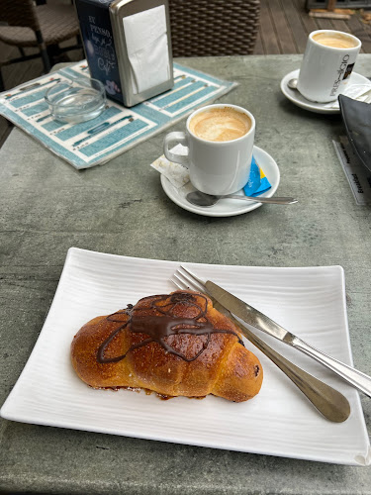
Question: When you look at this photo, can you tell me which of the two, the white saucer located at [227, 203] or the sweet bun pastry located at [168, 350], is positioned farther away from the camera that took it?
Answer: the white saucer

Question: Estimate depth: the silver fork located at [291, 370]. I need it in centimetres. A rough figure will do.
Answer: 42cm

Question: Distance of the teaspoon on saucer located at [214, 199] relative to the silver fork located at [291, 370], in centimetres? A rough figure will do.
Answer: 21cm

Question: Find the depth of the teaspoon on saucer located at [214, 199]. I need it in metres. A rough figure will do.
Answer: 0.56m

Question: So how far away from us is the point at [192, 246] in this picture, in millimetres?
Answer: 536mm

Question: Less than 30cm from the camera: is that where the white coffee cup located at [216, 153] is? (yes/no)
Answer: no

